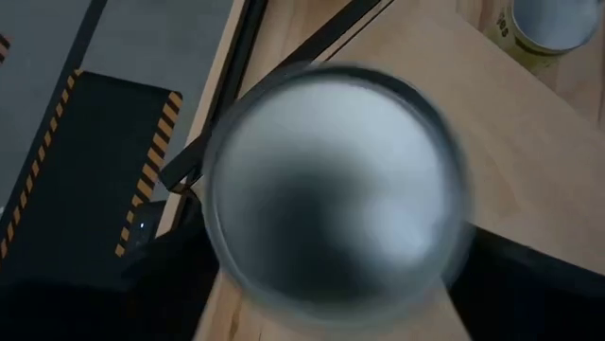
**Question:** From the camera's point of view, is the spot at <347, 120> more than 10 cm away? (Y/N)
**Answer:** N

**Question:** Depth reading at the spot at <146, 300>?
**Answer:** 6.1 cm

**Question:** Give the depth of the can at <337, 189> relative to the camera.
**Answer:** 7.3 cm

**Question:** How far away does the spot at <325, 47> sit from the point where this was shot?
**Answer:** 16.0 cm

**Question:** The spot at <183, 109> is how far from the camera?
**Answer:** 124.2 cm

